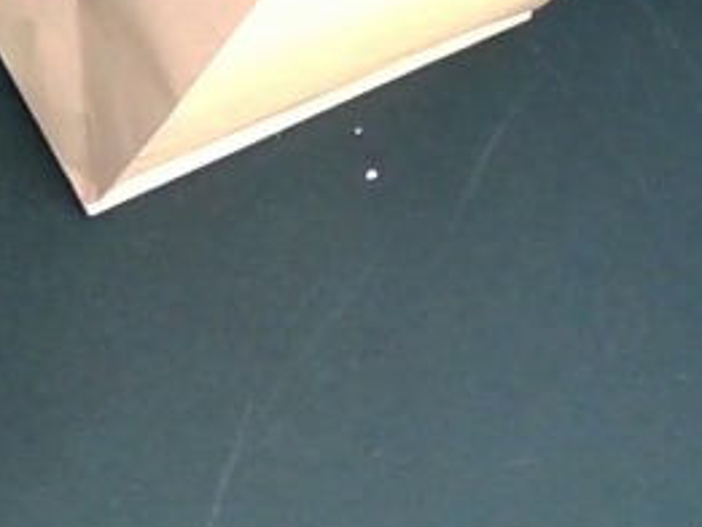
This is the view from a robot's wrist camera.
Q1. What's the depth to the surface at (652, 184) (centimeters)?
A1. Around 43.0 centimeters

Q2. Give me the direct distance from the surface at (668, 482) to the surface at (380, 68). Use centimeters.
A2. Around 17.5 centimeters

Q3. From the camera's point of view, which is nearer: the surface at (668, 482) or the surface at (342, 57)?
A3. The surface at (342, 57)

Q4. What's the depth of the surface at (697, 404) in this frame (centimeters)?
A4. Around 39.6 centimeters

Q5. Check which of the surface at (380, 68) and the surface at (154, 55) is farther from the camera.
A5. The surface at (380, 68)

